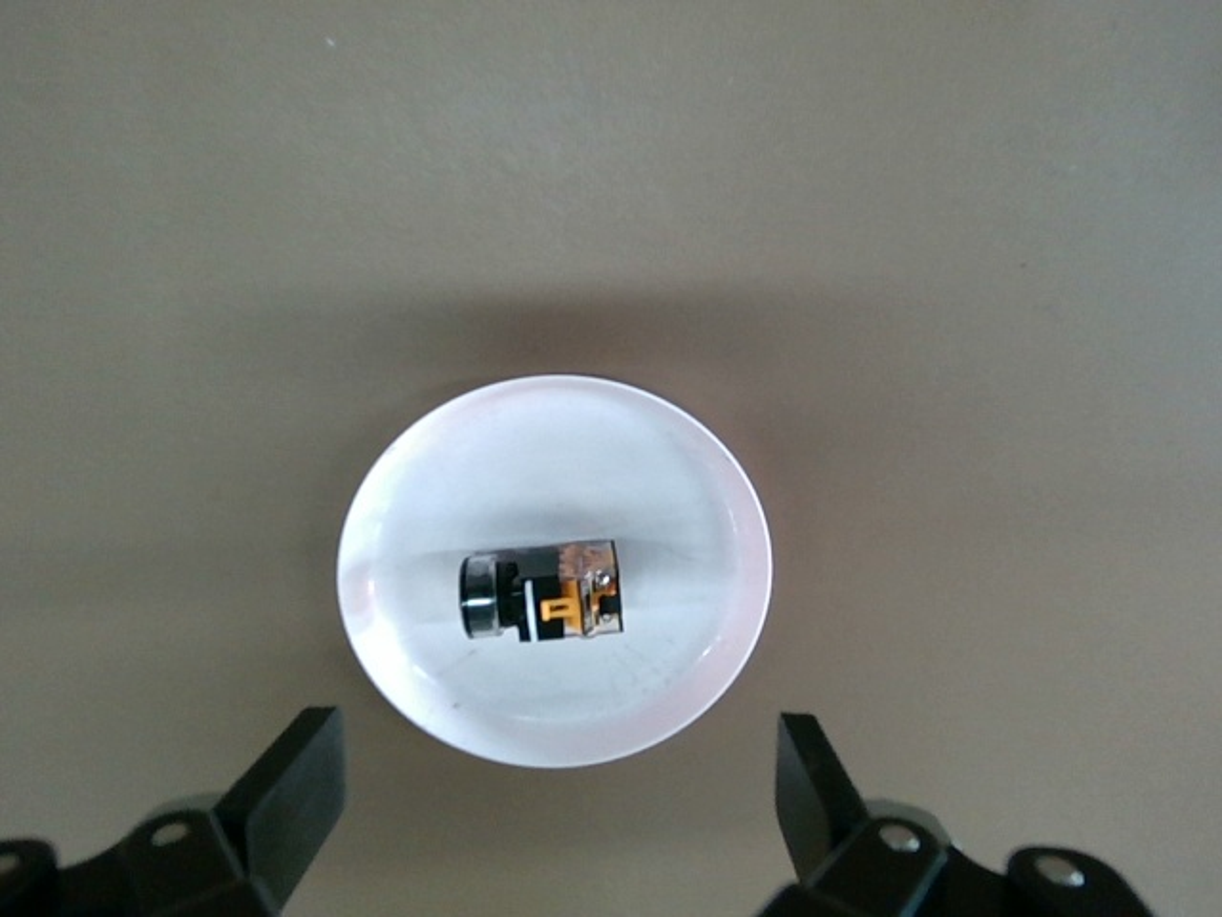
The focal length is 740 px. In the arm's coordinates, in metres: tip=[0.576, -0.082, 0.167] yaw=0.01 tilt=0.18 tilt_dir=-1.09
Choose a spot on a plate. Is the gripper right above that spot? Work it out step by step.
Plate: pixel (537, 459)
Going straight down, the gripper lands at: (555, 496)
Offset right in the image ≈ -0.008 m
Offset up in the image ≈ 0.017 m
Image right, in the arm's axes = (cos(yaw), sin(yaw)) = (cos(0.01), sin(0.01)) = (1.000, 0.010)
Image up, in the arm's axes = (-sin(yaw), cos(yaw)) = (-0.010, 1.000)
Move = offset right × image right + offset up × image up = -0.008 × (1.000, 0.010) + 0.017 × (-0.010, 1.000) = (-0.008, 0.017) m
Target = tip + move = (0.576, -0.082) + (-0.008, 0.017) = (0.568, -0.065) m
Length of the move = √((-0.008)² + 0.017²) = 0.019 m
Lined up (within 0.02 m)? 0.019 < 0.02, so yes
